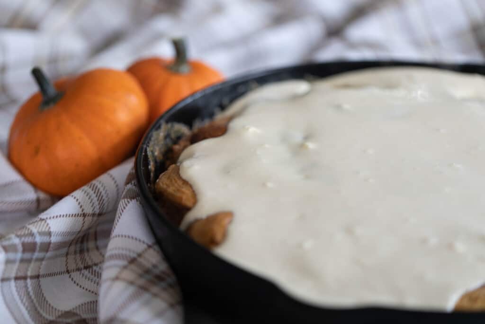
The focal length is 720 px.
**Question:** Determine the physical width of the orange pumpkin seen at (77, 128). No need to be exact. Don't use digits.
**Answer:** Three inches

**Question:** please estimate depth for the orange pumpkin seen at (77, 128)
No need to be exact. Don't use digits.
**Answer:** Fifteen inches

